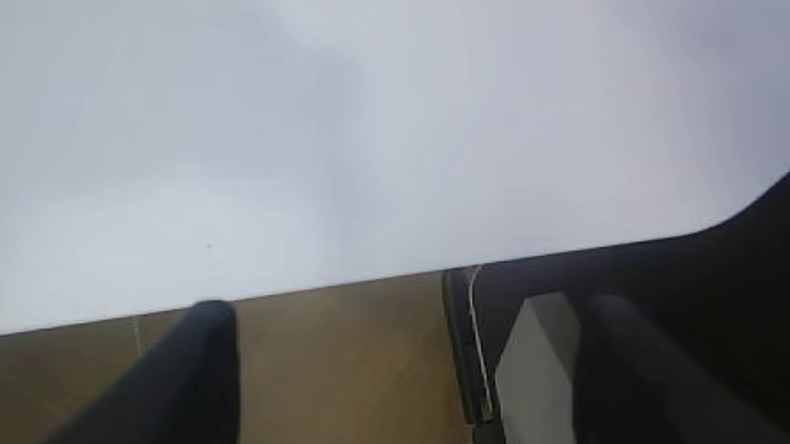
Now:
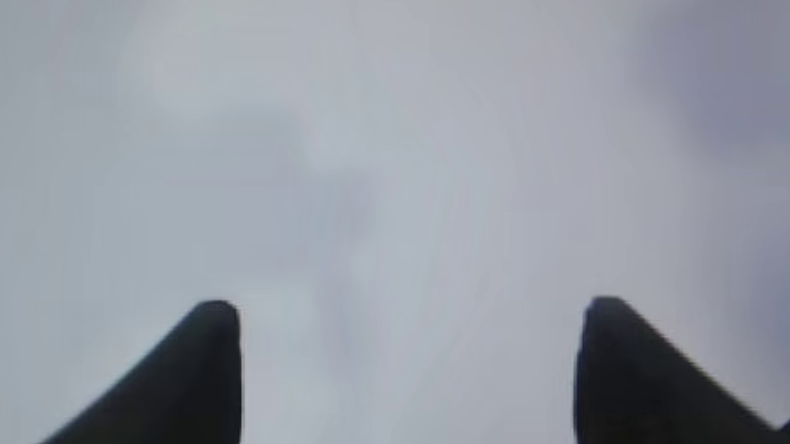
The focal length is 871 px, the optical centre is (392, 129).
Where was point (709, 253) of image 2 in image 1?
[684, 37]
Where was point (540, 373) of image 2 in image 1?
[503, 160]
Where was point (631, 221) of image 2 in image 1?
[605, 4]
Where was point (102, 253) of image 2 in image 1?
[37, 34]
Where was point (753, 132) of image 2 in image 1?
out of view
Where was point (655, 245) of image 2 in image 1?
[629, 30]
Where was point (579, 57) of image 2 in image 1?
out of view
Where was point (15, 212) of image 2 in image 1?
out of view
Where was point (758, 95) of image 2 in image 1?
out of view
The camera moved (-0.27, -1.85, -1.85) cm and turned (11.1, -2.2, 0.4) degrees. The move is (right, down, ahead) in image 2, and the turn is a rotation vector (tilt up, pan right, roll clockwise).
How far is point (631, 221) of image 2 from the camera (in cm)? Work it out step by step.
Match in image 1: (605, 4)
Lens distortion: small
With the camera's turn undone = (605, 4) rotated by (-11.1, 2.2, -0.4) degrees = (638, 172)
Shift in y = 172 - 221 = -49 px
Pixels from centre = 172 - 129 = 43 px
Depth = (focal length * move down - pixels from centre * move ahead) / shift = (871 * (-1.85) - 43 * (-1.85)) / (-49) = (-1611.35 - (-79.55)) / (-49) = -1531.8 / (-49) = 31.3 cm
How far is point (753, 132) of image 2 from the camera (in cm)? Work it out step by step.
Match in image 1: out of view, so can't triangulate
Estimated depth ~ 31.8 cm
